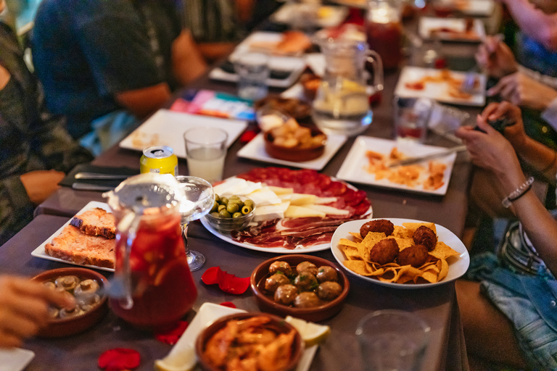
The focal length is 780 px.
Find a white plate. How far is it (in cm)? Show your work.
Position in the image: (442, 235)
Opposite edges: (331, 243), (468, 261)
Apparent span = √((468 − 331)² + (261 − 243)²) = 138 px
Actual span ≈ 20.9 cm
Depth = focal length × actual span ÷ apparent span = 780 × 20.9 ÷ 138 = 118.1 cm
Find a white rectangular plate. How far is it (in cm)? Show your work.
Position in the image: (175, 130)
Opposite edges: (120, 143), (246, 122)
Apparent span = √((246 − 120)² + (143 − 122)²) = 128 px
Actual span ≈ 26.8 cm
Depth = focal length × actual span ÷ apparent span = 780 × 26.8 ÷ 128 = 163.3 cm
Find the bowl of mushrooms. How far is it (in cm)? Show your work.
Position in the image: (299, 287)
Opposite edges: (250, 281), (347, 292)
Apparent span = √((347 − 250)² + (292 − 281)²) = 98 px
Actual span ≈ 13.7 cm
Depth = focal length × actual span ÷ apparent span = 780 × 13.7 ÷ 98 = 109.0 cm
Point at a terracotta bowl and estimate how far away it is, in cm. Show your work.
Position in the image: (293, 311)
Opposite edges: (250, 282), (345, 298)
Apparent span = √((345 − 250)² + (298 − 282)²) = 96 px
Actual span ≈ 13.2 cm
Depth = focal length × actual span ÷ apparent span = 780 × 13.2 ÷ 96 = 107.2 cm
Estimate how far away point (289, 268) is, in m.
1.128
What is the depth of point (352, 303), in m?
1.115
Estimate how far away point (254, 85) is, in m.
1.847
